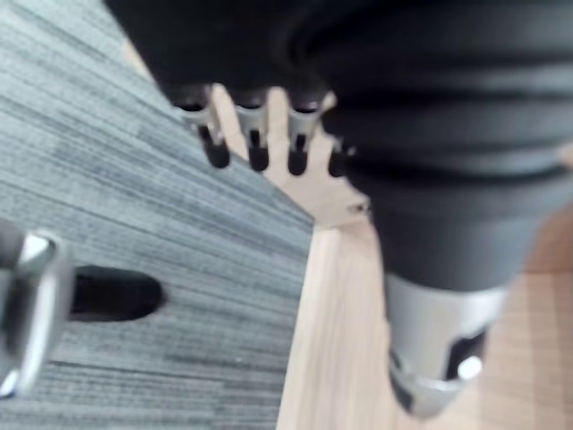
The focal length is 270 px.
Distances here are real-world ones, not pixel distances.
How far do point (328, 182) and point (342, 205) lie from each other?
0.060m

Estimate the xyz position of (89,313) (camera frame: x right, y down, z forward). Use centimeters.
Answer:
(-24.3, 11.0, 32.3)

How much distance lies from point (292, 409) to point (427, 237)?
1.625ft

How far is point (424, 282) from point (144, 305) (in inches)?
15.81

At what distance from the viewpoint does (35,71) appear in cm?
34.8

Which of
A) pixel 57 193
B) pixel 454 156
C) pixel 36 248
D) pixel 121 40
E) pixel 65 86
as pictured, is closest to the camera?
pixel 454 156

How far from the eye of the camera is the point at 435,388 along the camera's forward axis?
0.081 metres

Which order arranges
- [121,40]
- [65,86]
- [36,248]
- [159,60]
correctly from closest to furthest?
[159,60] → [36,248] → [65,86] → [121,40]

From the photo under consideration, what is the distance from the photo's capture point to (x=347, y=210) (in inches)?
18.17

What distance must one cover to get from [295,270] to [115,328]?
30.3 cm

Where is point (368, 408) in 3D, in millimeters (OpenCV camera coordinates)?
(137, 342, 495)

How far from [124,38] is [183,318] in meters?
0.441

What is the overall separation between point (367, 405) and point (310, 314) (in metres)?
0.196

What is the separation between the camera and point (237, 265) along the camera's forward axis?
18.41 inches

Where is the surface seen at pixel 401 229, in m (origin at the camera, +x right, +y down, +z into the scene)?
(0.023, 0.002, 0.057)

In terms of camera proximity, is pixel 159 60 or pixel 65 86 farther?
pixel 65 86

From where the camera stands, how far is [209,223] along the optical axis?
1.480 ft

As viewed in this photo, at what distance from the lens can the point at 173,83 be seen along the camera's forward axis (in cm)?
8.0

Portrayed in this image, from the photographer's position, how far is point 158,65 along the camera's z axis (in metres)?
0.071

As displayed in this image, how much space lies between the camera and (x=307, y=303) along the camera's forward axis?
0.514 m

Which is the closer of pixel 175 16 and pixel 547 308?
pixel 175 16

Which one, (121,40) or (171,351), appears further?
(121,40)

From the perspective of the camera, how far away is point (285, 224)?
54.2 cm
